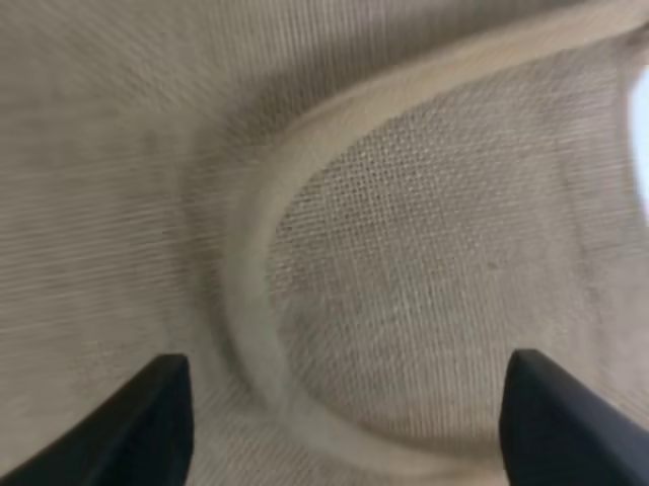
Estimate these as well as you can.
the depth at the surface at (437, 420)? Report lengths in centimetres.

20.6 centimetres

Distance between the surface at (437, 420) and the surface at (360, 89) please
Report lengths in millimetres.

111 millimetres

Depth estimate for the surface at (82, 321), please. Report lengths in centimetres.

18.8 centimetres

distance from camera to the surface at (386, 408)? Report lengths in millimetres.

203 millimetres

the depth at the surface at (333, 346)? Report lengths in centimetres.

19.8 centimetres

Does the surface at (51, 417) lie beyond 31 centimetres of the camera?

nope

